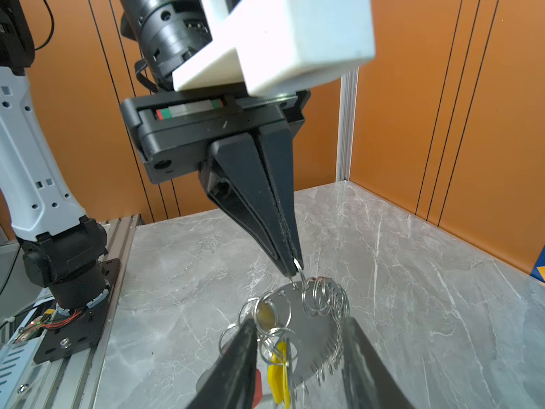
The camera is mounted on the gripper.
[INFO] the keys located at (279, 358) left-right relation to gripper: left
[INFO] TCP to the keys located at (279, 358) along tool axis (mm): 18
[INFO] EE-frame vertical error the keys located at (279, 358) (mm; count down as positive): 50
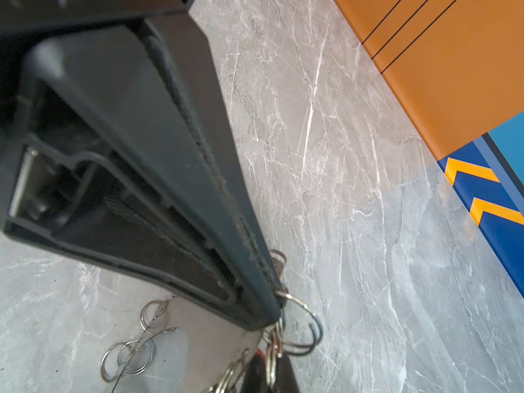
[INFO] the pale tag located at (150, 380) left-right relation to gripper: left
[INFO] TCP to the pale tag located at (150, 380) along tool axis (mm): 78
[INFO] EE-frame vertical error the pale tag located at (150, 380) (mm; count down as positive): 119
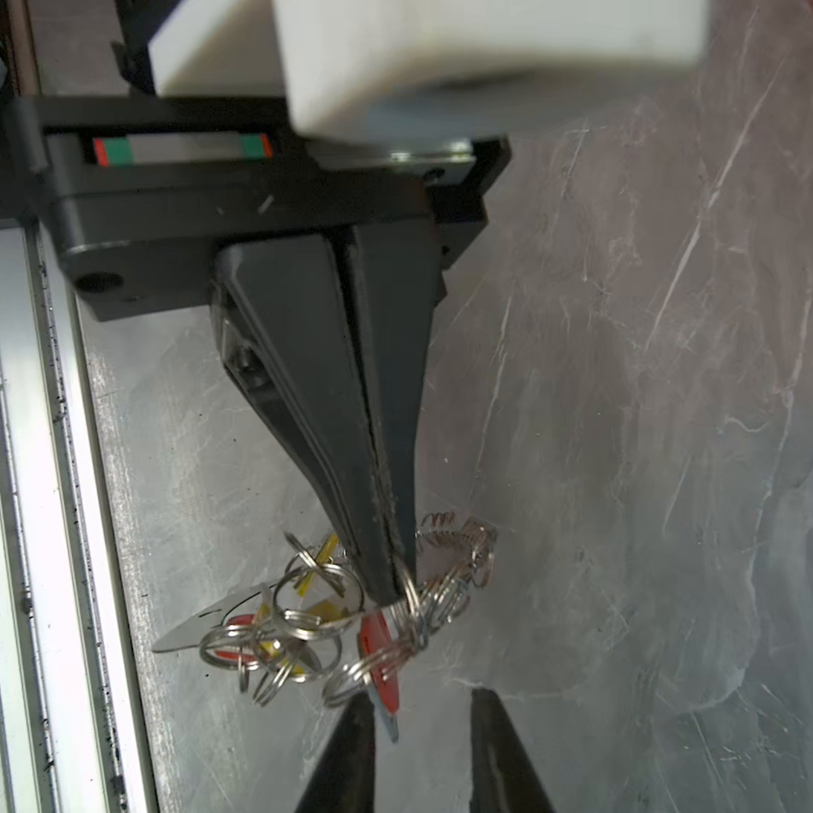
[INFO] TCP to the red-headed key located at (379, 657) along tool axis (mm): 23
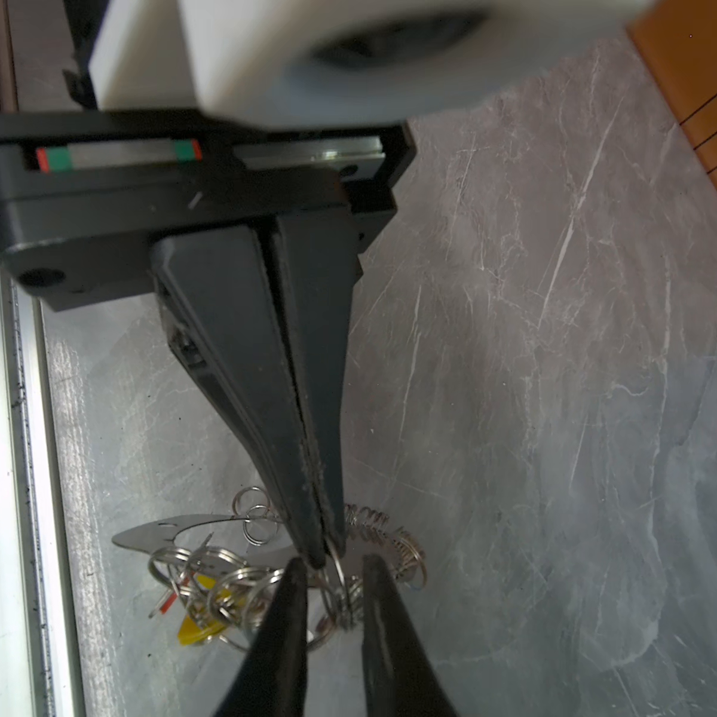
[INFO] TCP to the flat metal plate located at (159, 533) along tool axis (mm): 112
